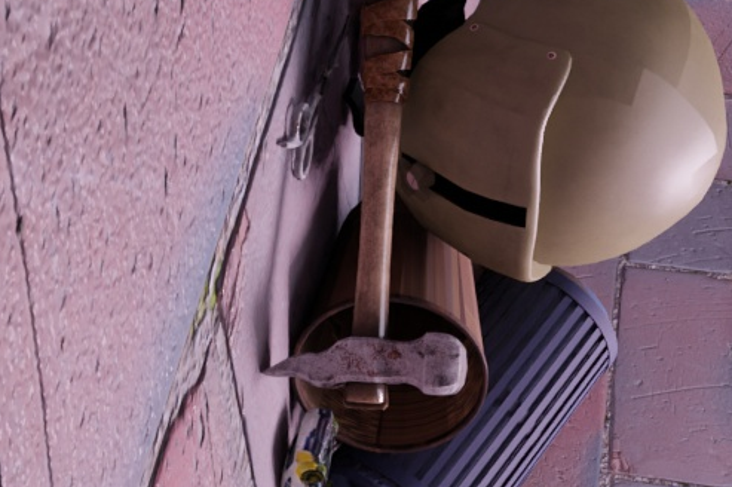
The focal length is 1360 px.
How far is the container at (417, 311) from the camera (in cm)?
97.9
